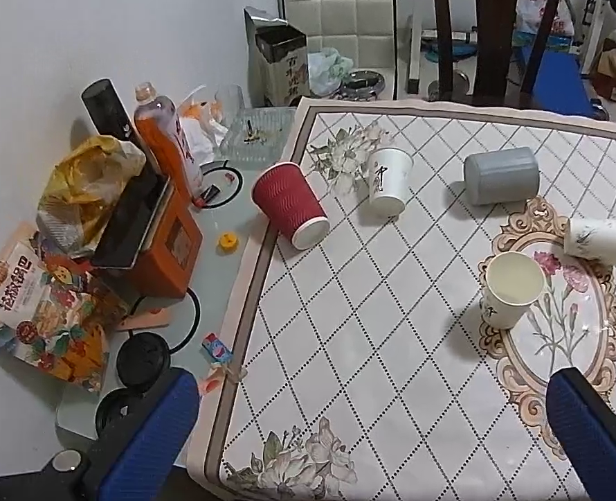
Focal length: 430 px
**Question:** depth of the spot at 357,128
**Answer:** About 74.9 cm.

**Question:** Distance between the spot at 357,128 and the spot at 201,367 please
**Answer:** About 49.0 cm.

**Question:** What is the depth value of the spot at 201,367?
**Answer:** About 52.7 cm.

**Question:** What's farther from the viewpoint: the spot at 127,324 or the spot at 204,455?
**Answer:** The spot at 127,324.

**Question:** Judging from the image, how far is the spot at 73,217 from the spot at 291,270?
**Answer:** About 32.2 cm.

